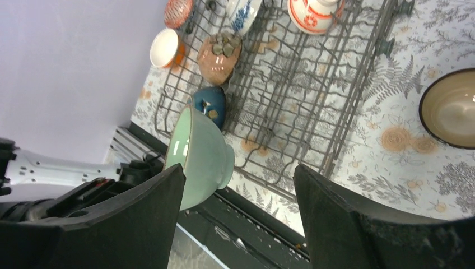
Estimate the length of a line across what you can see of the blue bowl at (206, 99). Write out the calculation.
True size: about 8.1 cm
Opposite edges: (197, 90), (225, 112)
Size in pixels = sqrt((225 - 197)^2 + (112 - 90)^2) = 36 px
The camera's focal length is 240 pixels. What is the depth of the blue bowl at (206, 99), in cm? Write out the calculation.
Distance = focal length * true size / size in pixels = 240 * 8.1 / 36 = 54.0 cm
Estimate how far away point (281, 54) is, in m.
0.551
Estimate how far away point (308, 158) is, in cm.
48.7
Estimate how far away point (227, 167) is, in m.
0.263
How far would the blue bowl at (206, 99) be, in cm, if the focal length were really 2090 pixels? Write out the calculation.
Distance = focal length * true size / size in pixels = 2090 * 8.1 / 36 = 470.2 cm
